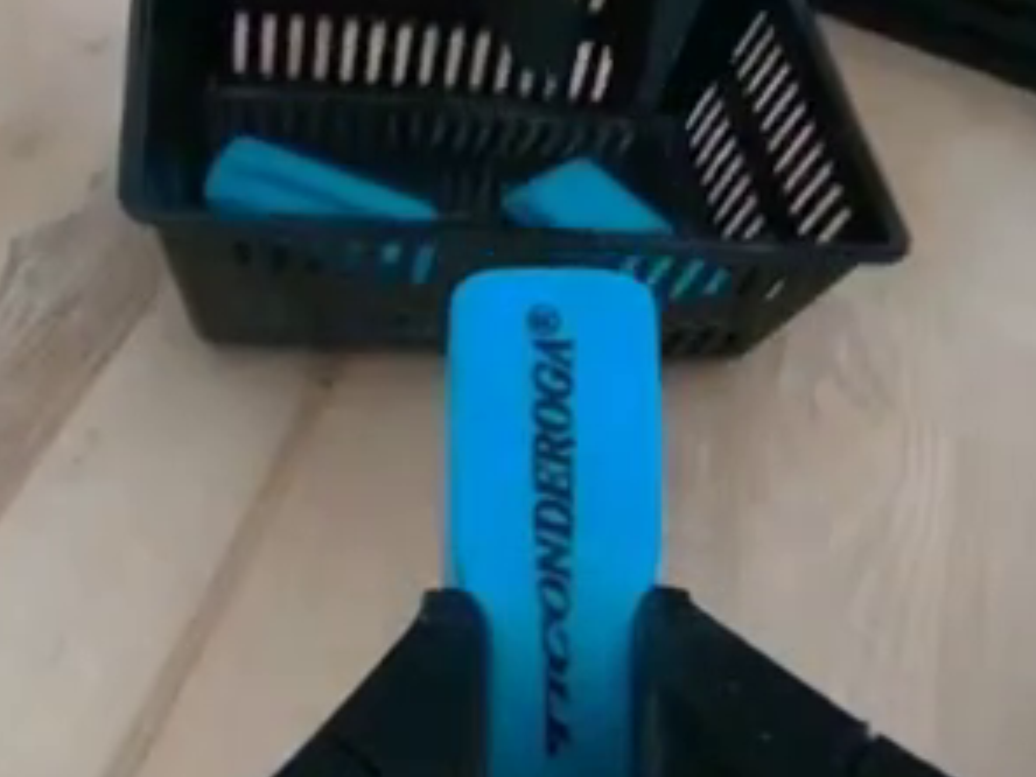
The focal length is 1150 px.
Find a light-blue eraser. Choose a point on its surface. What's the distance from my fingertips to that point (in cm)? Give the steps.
Where the fingertips would meet: pixel (555, 639), depth ≈ 10.9 cm
Light-blue eraser: pixel (551, 474), depth ≈ 10.8 cm
Ahead = object depth - fingertip depth = 10.8 - 10.9 = -0.1 cm
Right of the fingertips ≈ 0.0 cm
Down from the fingertips ≈ -1.6 cm
Distance = sqrt(ahead^2 + right^2 + down^2) = sqrt((-0.1)^2 + 0.0^2 + (-1.6)^2) = 1.6 cm
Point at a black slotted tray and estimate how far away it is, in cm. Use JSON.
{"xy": [365, 299], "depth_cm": 23.9}
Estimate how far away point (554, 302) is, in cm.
11.4
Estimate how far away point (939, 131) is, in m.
0.346
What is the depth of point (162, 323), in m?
0.253
